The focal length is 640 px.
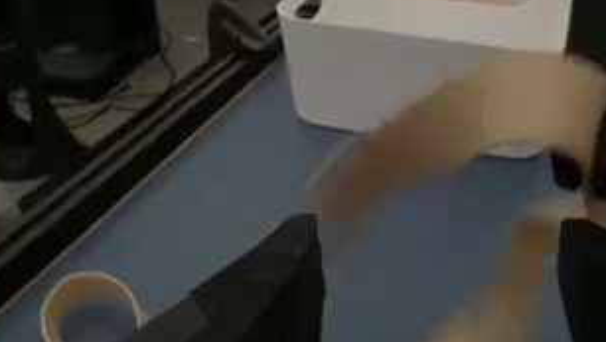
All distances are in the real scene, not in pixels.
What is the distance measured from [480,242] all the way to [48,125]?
180.0 centimetres

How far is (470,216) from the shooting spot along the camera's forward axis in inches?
14.35

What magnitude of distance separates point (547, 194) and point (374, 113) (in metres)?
0.13

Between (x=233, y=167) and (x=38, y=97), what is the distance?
166.8 centimetres

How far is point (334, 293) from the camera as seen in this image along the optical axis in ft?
1.05

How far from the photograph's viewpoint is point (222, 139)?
1.462ft

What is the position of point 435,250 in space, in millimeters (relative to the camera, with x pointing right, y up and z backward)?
(72, -43, -342)

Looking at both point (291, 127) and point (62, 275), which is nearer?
point (62, 275)

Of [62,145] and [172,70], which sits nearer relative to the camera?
[62,145]

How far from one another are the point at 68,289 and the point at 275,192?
0.416ft

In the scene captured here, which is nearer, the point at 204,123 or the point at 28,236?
the point at 28,236

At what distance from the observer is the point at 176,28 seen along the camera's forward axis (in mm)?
2712

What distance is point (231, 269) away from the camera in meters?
0.09

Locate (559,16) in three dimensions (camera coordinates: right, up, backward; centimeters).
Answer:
(19.1, 11.4, -45.0)

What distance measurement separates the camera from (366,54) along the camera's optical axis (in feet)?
1.32

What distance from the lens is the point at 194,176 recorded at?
0.41 metres

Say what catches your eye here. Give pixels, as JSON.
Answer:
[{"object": "loose tan band", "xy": [91, 313]}, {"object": "tan rubber band", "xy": [443, 135]}]

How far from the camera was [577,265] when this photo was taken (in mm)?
94
